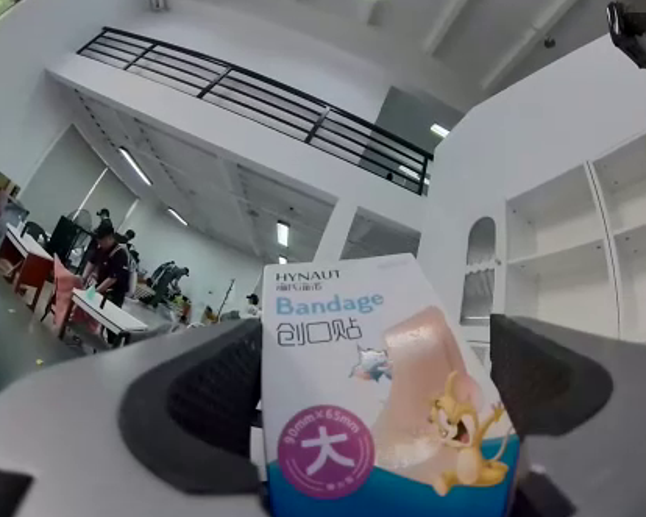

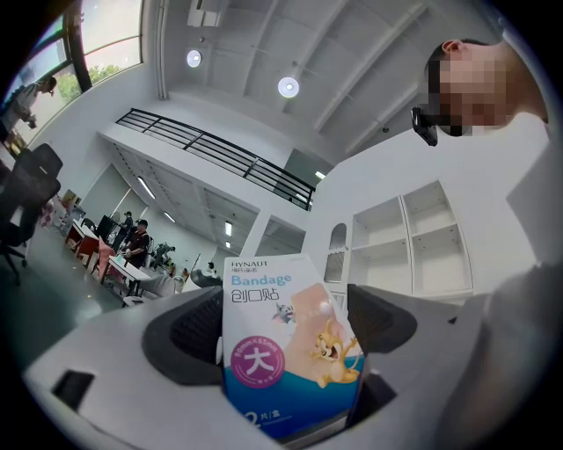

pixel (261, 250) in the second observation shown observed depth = 18.0 feet
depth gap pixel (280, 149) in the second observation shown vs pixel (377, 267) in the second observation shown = 8.8 feet
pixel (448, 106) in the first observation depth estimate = 10.0 feet
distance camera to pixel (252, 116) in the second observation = 10.6 feet
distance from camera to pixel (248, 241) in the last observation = 6.8 feet
